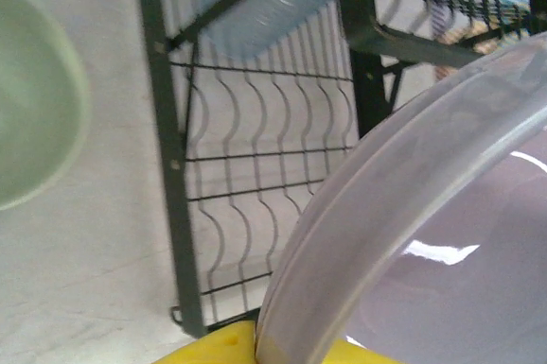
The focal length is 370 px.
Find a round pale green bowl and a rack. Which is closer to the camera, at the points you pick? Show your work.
Round pale green bowl: pixel (32, 103), depth ≈ 29.1 cm
Rack: pixel (253, 131), depth ≈ 42.1 cm
Comparison: 29.1 < 42.1
Answer: round pale green bowl
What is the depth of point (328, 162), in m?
0.493
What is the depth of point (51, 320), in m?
0.296
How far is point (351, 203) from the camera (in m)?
0.061
